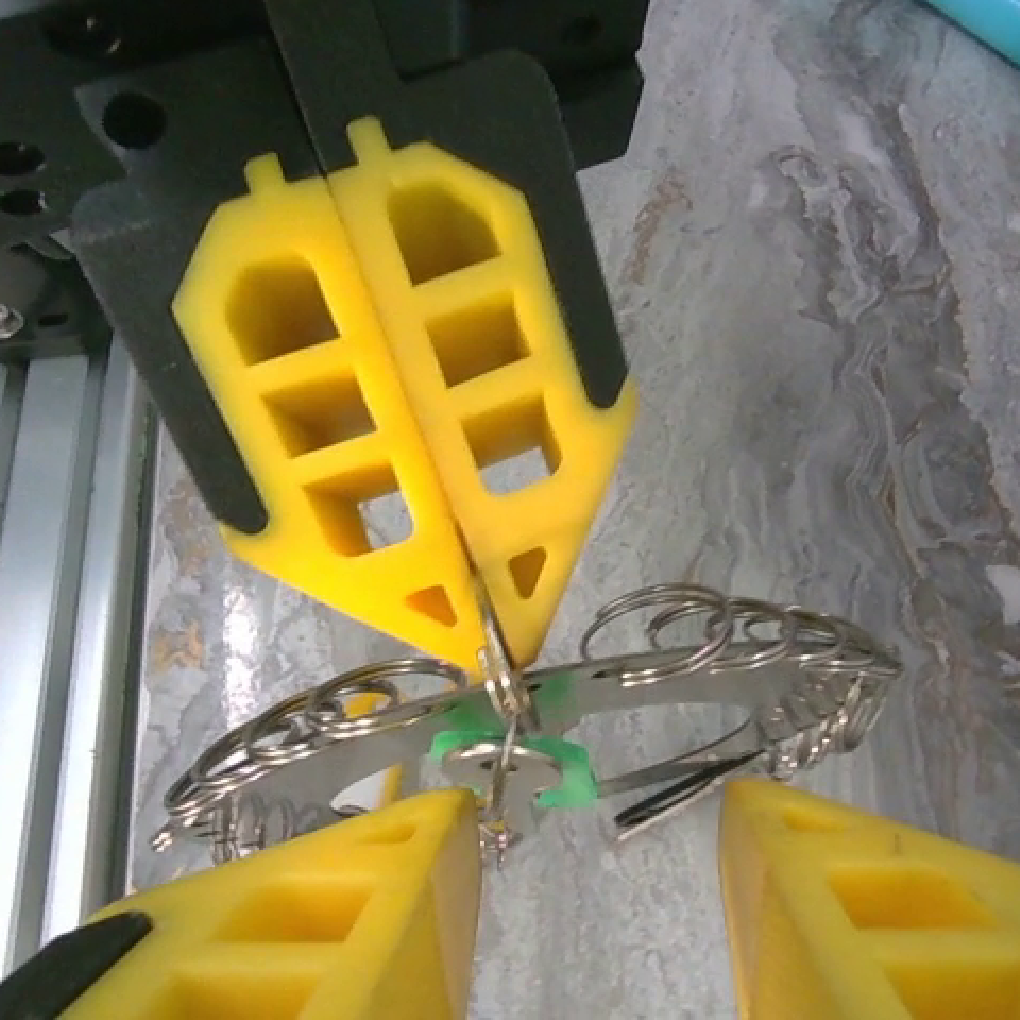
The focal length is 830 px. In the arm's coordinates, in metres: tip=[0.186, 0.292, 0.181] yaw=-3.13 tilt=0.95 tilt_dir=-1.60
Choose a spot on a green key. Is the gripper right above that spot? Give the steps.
Green key: pixel (570, 778)
Spot straight below the gripper: (566, 914)
Offset right in the picture ≈ -0.003 m
Offset up in the picture ≈ 0.010 m
Picture right, in the arm's axes = (cos(yaw), sin(yaw)) = (cos(-3.13), sin(-3.13)) = (-1.000, -0.012)
Picture up, in the arm's axes = (-sin(yaw), cos(yaw)) = (0.012, -1.000)
Move = offset right × picture right + offset up × picture up = -0.003 × (-1.000, -0.012) + 0.010 × (0.012, -1.000) = (0.003, -0.010) m
New position = tip + move = (0.186, 0.292) + (0.003, -0.010) = (0.189, 0.282) m
Distance to move = √(0.003² + (-0.010)²) = 0.010 m
Lined up (within 0.02 m)? 0.010 < 0.02, so yes
